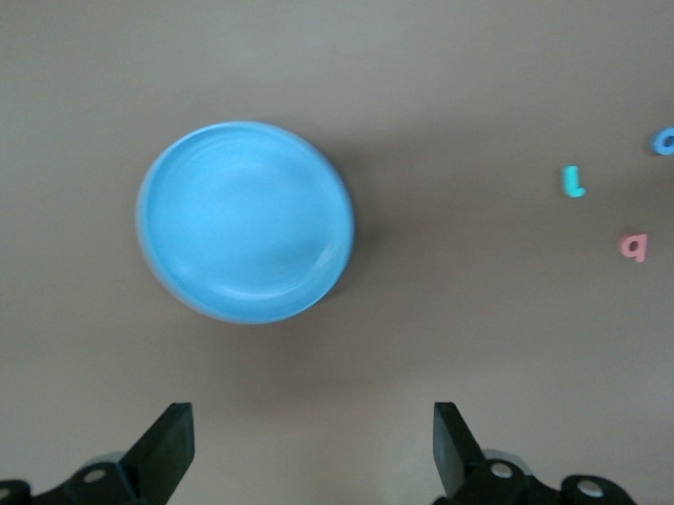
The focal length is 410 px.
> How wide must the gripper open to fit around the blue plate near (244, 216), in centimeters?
20.0
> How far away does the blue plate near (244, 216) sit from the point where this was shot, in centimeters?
39.7
